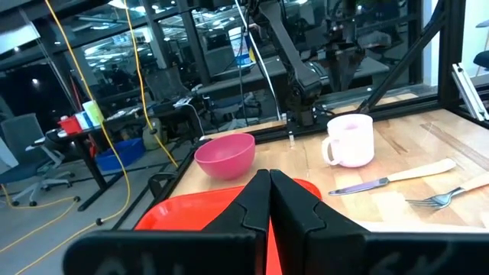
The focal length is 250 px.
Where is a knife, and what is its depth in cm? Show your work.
Pixel: (438, 167)
Edge pixels: (339, 195), (455, 162)
Span in the image = sqrt((455 - 339)**2 + (195 - 162)**2) = 121 px
Real span ~ 20.7 cm
Depth = focal length * real span / span in the image = 250 * 20.7 / 121 = 42.8 cm
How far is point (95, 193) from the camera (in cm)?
253.3
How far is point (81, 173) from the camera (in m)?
3.152
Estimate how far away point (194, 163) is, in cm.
72.6
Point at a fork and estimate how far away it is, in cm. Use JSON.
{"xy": [437, 202], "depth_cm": 36.7}
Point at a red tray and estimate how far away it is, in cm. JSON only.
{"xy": [186, 212], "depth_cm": 50.8}
